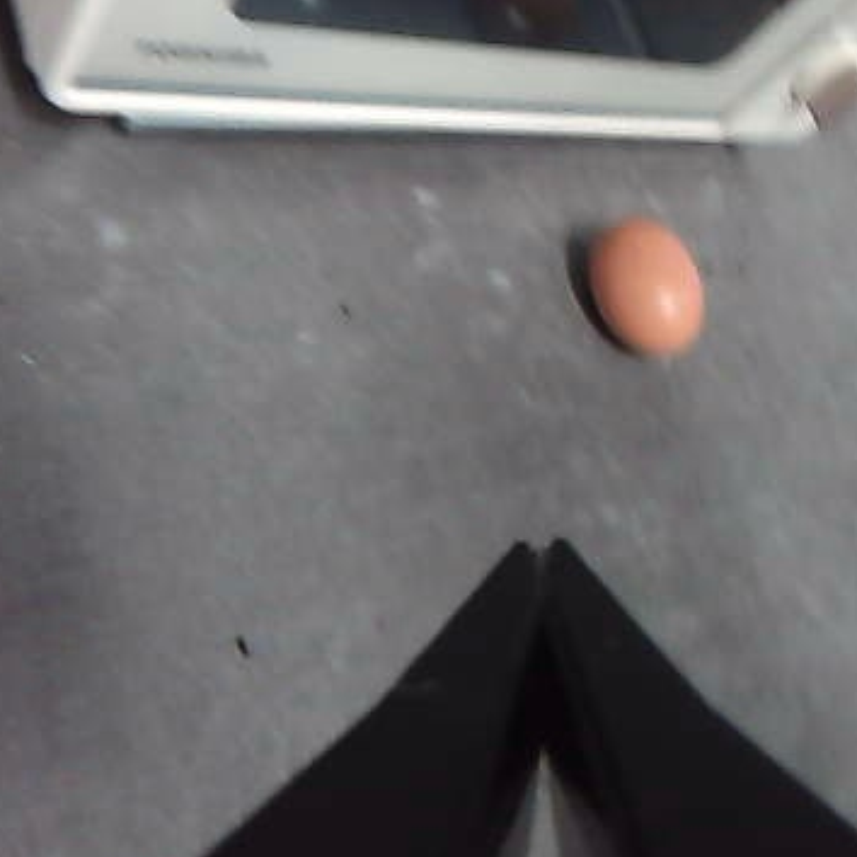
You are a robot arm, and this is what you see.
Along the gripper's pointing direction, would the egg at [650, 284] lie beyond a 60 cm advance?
no
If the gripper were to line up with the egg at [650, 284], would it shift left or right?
right
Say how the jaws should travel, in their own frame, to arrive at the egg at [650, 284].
right by 4.2 cm, down by 7.5 cm and forward by 31.2 cm
